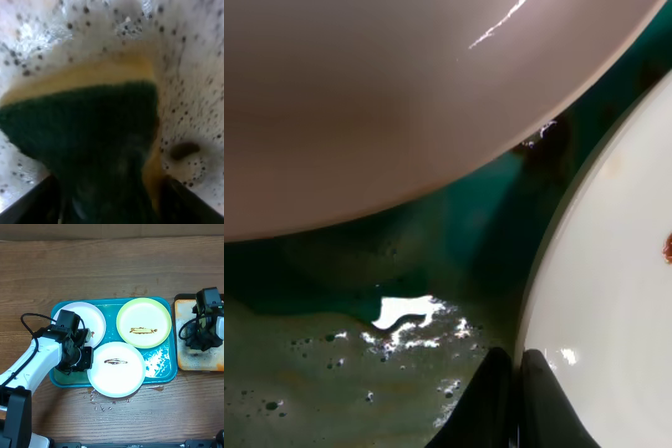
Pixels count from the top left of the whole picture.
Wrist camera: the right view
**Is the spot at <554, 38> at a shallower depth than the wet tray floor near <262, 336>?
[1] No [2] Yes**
2

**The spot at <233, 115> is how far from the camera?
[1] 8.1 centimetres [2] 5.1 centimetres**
1

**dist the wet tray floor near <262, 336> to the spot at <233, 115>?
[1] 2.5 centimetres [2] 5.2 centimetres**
2

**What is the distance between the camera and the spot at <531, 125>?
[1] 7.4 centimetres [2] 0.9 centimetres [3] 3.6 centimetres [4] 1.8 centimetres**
1

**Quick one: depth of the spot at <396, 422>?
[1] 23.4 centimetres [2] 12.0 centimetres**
2

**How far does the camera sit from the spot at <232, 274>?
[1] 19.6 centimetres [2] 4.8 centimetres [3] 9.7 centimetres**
3

